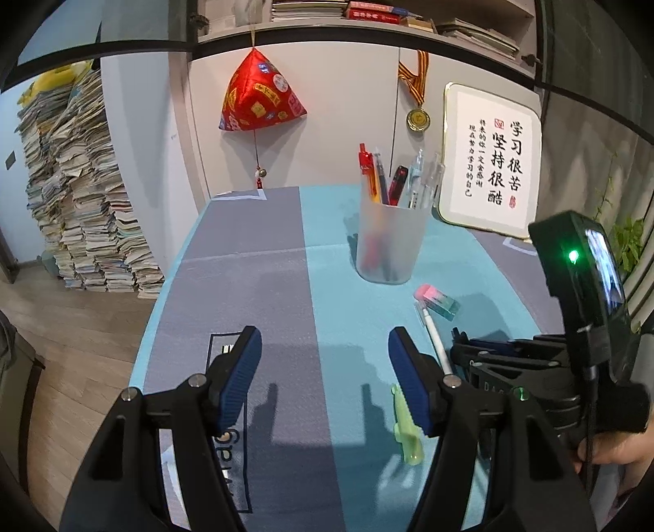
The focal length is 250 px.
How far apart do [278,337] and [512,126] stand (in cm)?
46.5

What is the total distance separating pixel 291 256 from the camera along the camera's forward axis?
300 millimetres

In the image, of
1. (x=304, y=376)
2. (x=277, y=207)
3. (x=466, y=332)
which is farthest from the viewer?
(x=277, y=207)

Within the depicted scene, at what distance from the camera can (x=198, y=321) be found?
22.5 centimetres

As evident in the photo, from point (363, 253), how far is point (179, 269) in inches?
8.96

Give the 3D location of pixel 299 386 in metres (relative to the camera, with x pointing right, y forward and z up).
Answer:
(-0.023, 0.182, -0.095)

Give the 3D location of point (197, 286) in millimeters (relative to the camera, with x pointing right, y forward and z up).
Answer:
(-150, 259, -22)

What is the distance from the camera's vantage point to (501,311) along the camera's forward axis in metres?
0.233

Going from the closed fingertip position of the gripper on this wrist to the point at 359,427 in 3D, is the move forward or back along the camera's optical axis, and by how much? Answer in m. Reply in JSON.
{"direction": "forward", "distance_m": 0.026}

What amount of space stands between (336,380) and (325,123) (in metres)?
0.574

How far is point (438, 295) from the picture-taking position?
0.240 meters

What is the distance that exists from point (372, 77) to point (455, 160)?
336 mm

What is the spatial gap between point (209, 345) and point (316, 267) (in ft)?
0.474

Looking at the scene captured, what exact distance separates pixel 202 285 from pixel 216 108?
49.2 centimetres

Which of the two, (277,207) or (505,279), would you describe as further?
(277,207)

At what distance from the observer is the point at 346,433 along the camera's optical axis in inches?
6.02

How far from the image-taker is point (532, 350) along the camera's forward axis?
0.140m

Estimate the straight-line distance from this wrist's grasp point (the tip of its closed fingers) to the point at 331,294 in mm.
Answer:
126

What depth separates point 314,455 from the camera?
140 mm

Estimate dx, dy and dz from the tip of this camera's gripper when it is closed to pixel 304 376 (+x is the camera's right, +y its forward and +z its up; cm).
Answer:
(-1.9, 5.9, -5.4)

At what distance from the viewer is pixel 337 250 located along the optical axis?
308 millimetres

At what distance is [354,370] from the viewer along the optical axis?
194 millimetres

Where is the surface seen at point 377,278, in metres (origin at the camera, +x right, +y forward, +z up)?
(0.052, 0.263, -0.012)

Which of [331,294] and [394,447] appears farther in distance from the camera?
[331,294]

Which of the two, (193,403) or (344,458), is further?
(344,458)

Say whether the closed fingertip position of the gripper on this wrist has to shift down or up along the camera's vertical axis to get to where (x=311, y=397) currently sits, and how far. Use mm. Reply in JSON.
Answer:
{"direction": "down", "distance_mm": 66}

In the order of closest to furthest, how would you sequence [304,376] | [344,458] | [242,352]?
[242,352] → [344,458] → [304,376]
